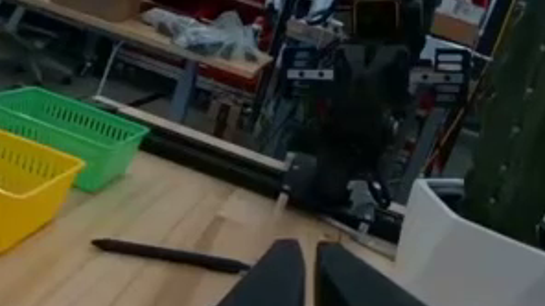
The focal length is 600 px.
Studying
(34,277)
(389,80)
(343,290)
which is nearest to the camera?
(343,290)

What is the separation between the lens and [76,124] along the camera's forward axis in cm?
69.4

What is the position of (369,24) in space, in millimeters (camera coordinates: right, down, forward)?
(96, -128, 604)

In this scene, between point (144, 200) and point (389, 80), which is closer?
point (389, 80)

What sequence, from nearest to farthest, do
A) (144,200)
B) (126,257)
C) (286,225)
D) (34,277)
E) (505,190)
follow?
(34,277) < (505,190) < (126,257) < (144,200) < (286,225)

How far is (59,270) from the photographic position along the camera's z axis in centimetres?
44.9

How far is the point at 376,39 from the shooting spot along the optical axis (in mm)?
605

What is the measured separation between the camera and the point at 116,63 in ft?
14.71

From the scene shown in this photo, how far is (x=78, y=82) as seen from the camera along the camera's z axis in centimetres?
441.7

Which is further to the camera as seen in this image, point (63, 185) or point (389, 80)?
point (389, 80)

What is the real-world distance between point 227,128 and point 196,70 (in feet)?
4.34

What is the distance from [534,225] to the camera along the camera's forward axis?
472mm

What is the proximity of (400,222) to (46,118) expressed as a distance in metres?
0.46

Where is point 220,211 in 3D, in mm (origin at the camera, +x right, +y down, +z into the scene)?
(-60, 66, 669)

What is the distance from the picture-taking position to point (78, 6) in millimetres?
2481

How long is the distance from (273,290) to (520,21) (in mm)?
422

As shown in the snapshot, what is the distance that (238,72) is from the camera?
2.41 metres

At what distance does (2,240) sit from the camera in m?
0.44

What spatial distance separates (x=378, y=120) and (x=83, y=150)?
347 millimetres

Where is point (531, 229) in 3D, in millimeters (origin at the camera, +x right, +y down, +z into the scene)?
(204, 61, 472)

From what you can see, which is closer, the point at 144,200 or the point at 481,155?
the point at 481,155

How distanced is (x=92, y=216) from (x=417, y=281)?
0.971 ft

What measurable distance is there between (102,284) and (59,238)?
0.230ft
